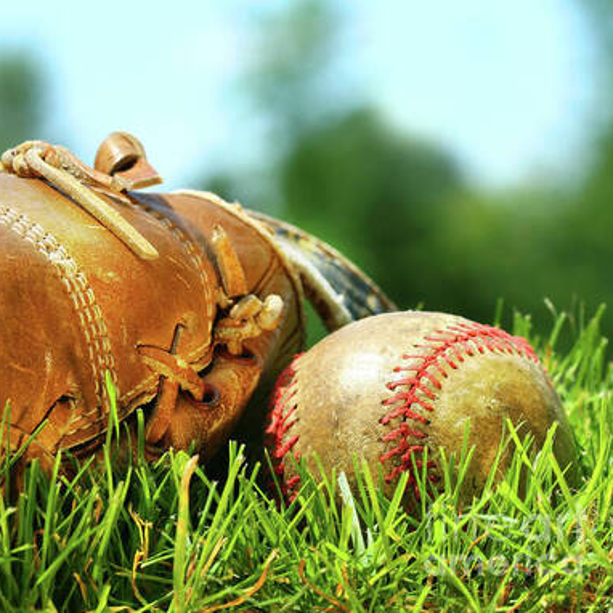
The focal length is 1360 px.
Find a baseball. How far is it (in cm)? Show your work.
Pixel: (411, 401)
Opposite edges: (270, 418), (552, 389)
Size in pixels = √((552 − 270)² + (418 − 389)²) = 283 px
Actual size ≈ 6.9 cm
Depth = focal length × actual size ÷ size in pixels = 1360 × 6.9 ÷ 283 = 33.2 cm
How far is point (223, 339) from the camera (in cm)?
35.5
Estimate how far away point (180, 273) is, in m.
0.342
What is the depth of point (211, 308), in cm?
35.0
